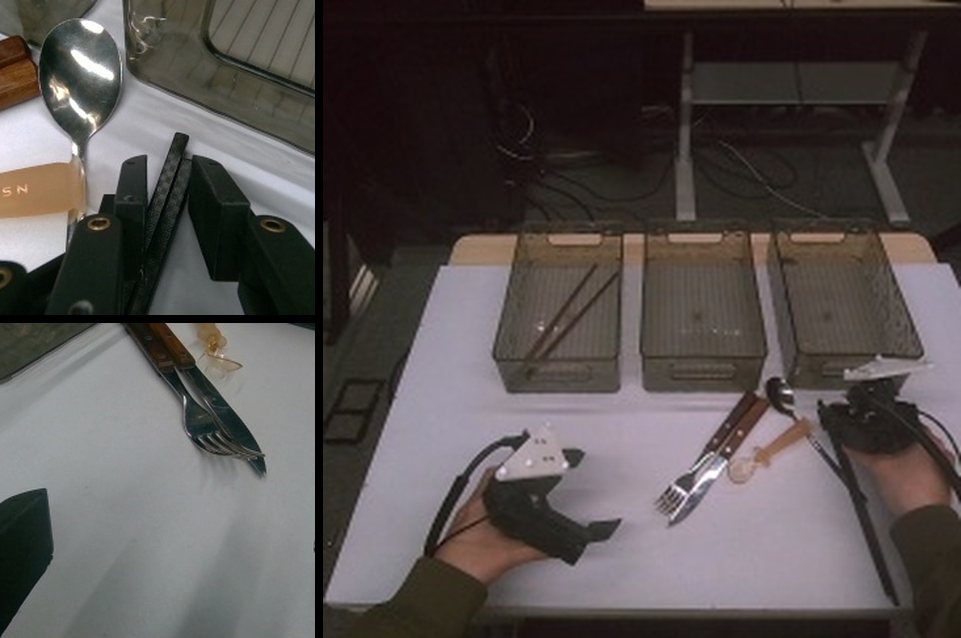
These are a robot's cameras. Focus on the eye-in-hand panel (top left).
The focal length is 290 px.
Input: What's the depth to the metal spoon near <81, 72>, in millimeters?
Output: 118 millimeters
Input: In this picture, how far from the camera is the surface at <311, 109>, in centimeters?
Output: 10.1 centimeters
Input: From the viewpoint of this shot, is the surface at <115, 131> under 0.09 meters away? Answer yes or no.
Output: No
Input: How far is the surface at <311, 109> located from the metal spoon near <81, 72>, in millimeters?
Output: 88 millimeters
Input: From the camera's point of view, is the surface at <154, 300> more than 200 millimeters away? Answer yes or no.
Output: No
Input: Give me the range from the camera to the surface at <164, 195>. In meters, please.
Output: 0.093 meters
